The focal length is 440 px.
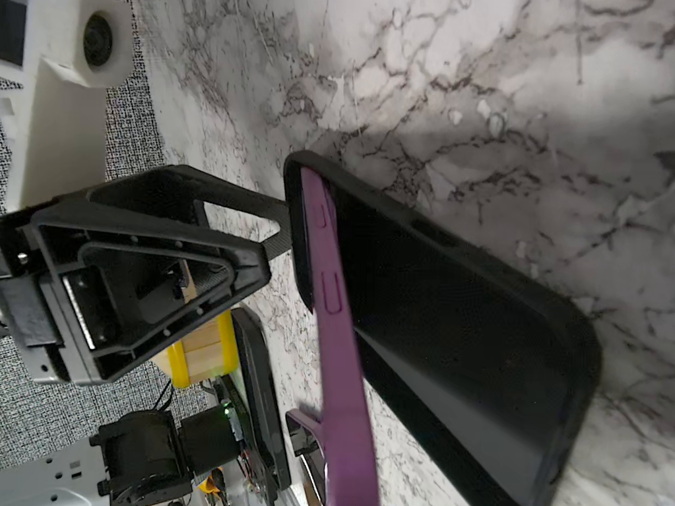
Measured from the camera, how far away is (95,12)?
182 mm

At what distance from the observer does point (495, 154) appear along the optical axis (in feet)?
0.359

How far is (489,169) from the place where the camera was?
0.112 meters

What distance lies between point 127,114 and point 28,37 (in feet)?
1.737

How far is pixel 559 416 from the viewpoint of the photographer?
0.323 feet

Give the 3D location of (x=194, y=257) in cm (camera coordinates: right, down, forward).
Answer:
(-5.3, 0.2, 17.0)

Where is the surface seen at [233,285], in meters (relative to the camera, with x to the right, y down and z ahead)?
(-0.040, 0.013, 0.174)

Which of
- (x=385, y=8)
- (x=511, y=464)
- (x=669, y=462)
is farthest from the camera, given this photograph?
(x=385, y=8)

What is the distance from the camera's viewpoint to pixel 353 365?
87 millimetres

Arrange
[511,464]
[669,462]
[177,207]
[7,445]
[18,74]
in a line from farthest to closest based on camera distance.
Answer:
[7,445] → [177,207] → [18,74] → [511,464] → [669,462]

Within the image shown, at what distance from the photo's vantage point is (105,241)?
16.5cm

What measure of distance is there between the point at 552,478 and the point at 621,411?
0.028 metres

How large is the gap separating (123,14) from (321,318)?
0.167 meters

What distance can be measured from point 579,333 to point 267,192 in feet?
0.680

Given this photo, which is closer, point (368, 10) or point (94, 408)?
point (368, 10)

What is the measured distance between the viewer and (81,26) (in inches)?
6.89

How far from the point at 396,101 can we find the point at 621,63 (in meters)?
0.071

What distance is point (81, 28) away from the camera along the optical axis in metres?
0.175

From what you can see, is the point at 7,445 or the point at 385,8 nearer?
the point at 385,8

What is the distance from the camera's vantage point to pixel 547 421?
0.333ft

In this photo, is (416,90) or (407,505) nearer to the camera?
(416,90)

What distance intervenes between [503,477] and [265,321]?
0.243m

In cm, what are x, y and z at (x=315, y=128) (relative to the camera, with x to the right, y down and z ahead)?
(-0.9, -4.9, 19.5)
